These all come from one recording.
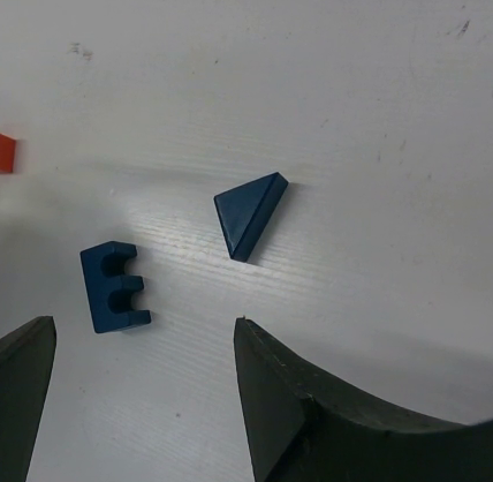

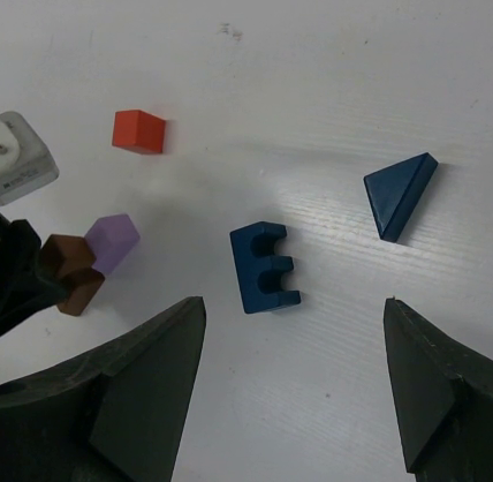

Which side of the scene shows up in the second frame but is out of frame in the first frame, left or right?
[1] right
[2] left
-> [2] left
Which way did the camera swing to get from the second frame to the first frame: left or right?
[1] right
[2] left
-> [1] right
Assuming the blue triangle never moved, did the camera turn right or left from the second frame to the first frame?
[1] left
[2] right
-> [2] right
